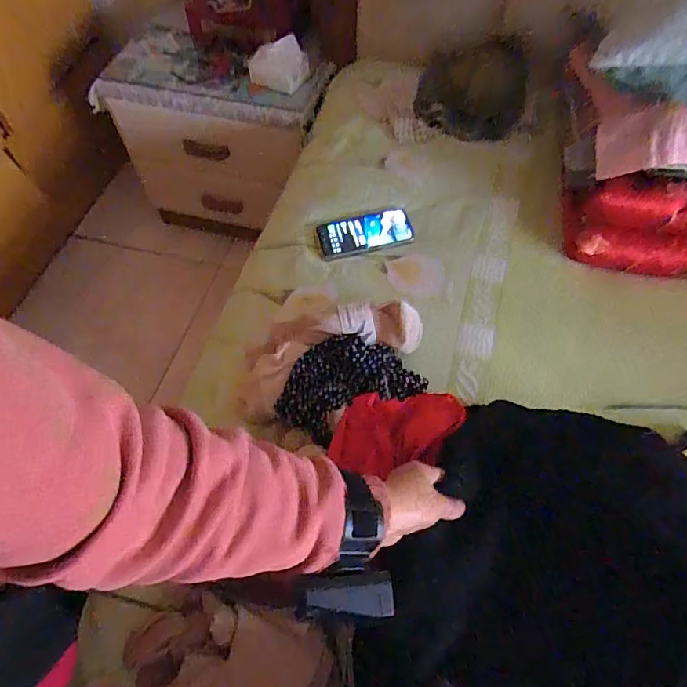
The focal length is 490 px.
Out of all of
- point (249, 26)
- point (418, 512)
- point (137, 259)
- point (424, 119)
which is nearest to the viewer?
point (418, 512)

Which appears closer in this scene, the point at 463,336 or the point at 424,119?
the point at 463,336

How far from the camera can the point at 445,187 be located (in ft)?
2.914

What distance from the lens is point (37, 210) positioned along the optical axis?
1329 millimetres

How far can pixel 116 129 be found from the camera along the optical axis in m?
1.211

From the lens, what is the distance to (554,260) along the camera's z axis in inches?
30.92

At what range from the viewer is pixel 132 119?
116.6 cm

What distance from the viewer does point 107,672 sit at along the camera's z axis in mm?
525

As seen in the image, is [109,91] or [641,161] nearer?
[641,161]

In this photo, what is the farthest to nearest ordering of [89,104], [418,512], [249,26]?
[89,104], [249,26], [418,512]

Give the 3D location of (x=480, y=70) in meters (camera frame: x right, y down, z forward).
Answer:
(0.267, -0.533, 0.963)

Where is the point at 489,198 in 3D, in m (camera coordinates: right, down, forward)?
(0.257, -0.255, 0.869)

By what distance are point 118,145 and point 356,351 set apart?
976mm

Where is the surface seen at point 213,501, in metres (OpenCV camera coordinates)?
(-0.079, 0.097, 0.302)

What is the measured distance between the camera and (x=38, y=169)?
4.368ft

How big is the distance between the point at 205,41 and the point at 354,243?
2.158ft

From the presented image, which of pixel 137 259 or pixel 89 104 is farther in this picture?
pixel 137 259

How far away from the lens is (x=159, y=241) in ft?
4.651

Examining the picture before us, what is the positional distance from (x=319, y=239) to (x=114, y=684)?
2.172 feet

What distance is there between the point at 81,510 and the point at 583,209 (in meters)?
0.800

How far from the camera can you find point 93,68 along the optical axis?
1148 mm

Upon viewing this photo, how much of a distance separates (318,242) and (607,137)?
47.2 centimetres

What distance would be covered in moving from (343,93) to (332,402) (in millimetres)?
695
